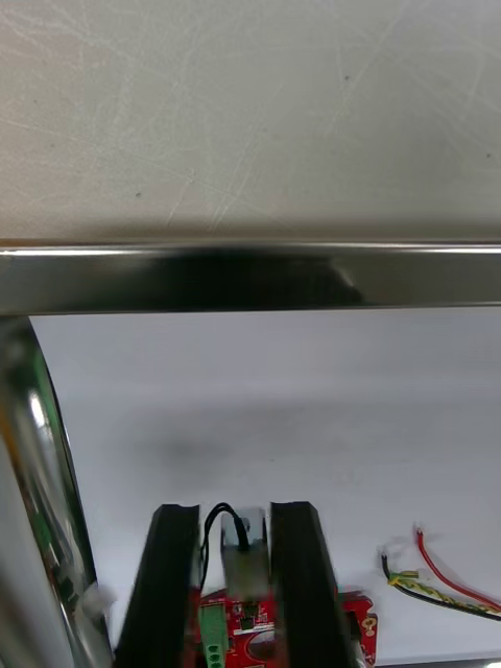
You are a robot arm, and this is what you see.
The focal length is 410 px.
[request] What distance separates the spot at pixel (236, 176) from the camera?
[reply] The spot at pixel (236, 176) lies at roughly 3.5 in from the camera.
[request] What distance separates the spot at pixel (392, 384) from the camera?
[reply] The spot at pixel (392, 384) lies at roughly 4.6 in from the camera.
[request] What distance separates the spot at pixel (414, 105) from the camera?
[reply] The spot at pixel (414, 105) lies at roughly 3.4 in from the camera.
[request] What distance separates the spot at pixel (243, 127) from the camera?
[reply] The spot at pixel (243, 127) lies at roughly 3.3 in from the camera.
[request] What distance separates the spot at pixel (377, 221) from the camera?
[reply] The spot at pixel (377, 221) lies at roughly 3.8 in from the camera.
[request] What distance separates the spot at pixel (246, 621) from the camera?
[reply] The spot at pixel (246, 621) lies at roughly 6.3 in from the camera.
